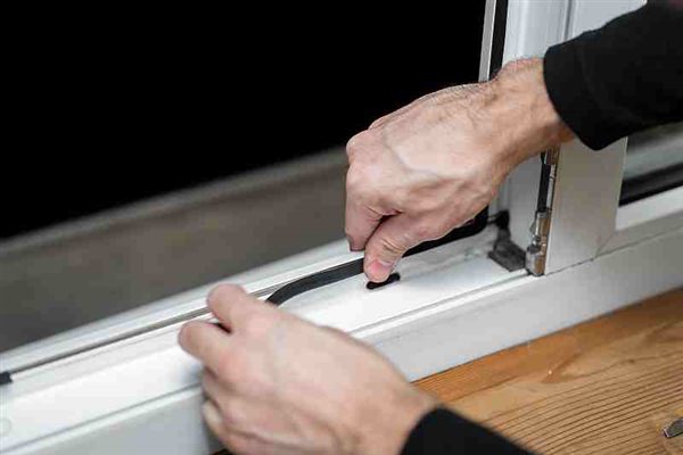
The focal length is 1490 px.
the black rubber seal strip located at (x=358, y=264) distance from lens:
97 centimetres
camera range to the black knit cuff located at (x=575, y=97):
87 centimetres
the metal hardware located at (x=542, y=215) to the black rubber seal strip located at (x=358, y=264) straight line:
13 centimetres
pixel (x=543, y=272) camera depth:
100 centimetres
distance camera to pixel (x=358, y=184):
90 centimetres
